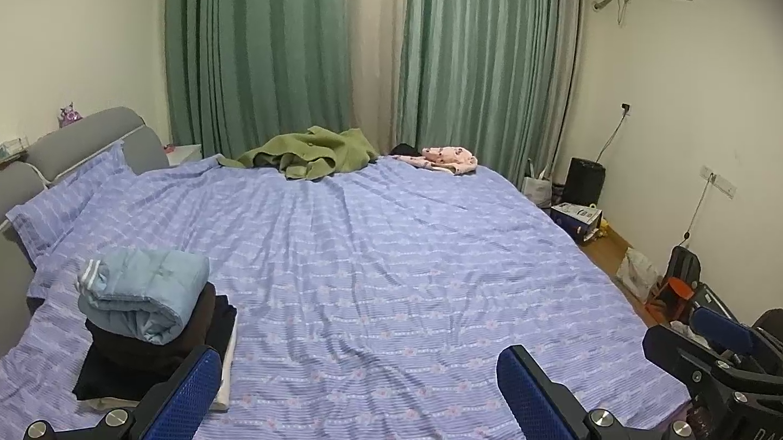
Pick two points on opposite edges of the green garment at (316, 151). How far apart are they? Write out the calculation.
Actual span ≈ 64.6 cm
Endpoints: (245, 167), (368, 141)
Span in the image = √((368 − 245)² + (167 − 141)²) = 126 px
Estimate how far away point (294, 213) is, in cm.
113.3
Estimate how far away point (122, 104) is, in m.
1.622
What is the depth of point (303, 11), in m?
1.897
